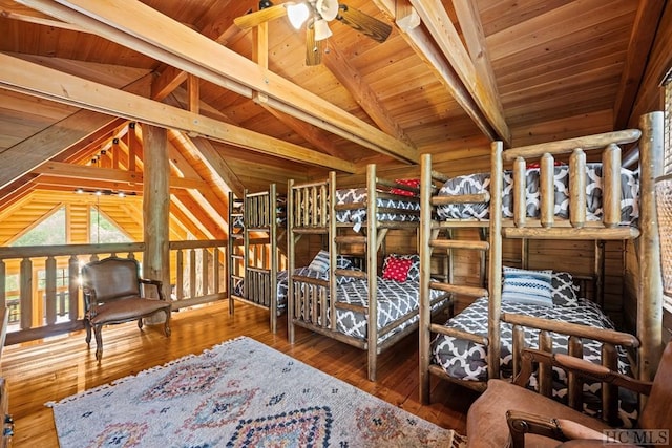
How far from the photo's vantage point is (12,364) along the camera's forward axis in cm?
247

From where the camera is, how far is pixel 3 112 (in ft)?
8.24

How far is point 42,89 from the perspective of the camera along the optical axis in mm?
1843

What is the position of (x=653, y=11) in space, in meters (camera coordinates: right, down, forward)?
(2.06, -1.38, 1.70)

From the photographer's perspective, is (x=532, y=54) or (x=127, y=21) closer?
(x=127, y=21)

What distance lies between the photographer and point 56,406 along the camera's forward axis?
188 cm

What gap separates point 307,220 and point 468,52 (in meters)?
2.18

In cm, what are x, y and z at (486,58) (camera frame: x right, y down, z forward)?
(152, -167, 263)

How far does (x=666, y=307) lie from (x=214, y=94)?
5.29m

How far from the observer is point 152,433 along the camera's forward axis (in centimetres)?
165

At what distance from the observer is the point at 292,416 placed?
1.80 meters

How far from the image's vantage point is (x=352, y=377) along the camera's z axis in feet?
7.54

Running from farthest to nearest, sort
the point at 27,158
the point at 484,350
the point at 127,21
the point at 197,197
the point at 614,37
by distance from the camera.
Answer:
the point at 197,197 → the point at 27,158 → the point at 614,37 → the point at 484,350 → the point at 127,21

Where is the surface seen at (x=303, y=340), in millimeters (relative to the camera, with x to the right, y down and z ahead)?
(-372, 1353, 3033)

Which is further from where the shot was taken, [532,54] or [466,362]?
[532,54]

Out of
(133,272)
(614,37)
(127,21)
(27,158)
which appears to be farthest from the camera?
(133,272)

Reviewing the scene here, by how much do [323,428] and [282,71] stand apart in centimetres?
389

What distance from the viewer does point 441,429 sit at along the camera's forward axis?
169cm

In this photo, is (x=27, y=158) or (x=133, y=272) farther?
(x=133, y=272)

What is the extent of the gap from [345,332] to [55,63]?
13.3 ft

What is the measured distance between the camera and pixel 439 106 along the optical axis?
11.2ft

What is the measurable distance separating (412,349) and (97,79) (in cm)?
479

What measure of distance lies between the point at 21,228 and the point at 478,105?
900 centimetres
